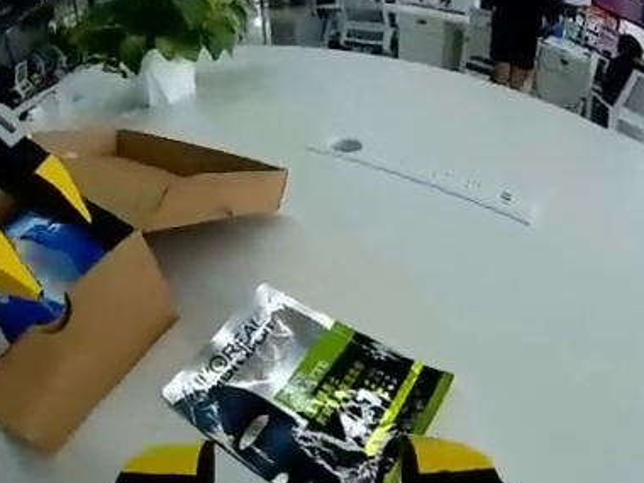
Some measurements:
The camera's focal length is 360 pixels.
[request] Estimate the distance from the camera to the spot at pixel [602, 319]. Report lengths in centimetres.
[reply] 24.9 centimeters
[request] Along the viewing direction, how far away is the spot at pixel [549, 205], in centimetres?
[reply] 37.8 centimeters
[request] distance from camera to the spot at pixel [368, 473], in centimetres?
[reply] 17.1 centimeters
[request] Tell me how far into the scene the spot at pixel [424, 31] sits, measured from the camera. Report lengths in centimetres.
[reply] 252.2 centimeters
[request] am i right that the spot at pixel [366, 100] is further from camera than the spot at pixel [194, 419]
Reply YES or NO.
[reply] YES
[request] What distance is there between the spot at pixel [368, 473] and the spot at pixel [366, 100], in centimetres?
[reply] 58.9 centimeters
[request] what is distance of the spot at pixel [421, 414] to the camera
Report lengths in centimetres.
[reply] 19.8 centimeters
